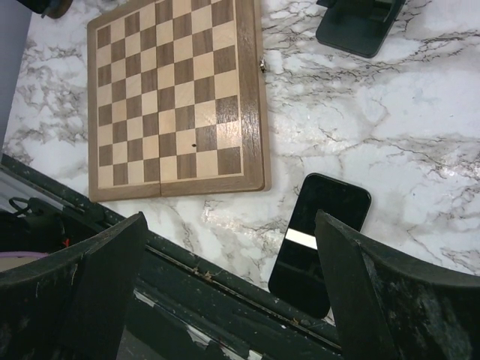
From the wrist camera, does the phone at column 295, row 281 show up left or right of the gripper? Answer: right
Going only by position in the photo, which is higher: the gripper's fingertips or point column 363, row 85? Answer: point column 363, row 85
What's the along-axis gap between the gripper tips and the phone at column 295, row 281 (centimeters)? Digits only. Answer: 4.2
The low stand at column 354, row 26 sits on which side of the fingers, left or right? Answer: right
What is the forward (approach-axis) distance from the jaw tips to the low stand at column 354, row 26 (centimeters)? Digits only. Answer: 24.0
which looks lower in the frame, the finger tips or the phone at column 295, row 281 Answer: the phone at column 295, row 281
